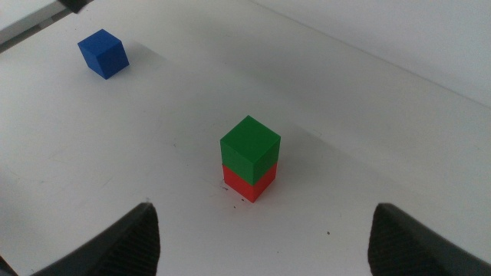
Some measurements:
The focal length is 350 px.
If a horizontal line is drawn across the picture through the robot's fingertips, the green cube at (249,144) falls above it.
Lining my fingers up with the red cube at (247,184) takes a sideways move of 0.3 cm to the left.
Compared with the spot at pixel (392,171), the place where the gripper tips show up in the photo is lower.
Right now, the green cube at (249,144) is 26.9 cm from the gripper tips.
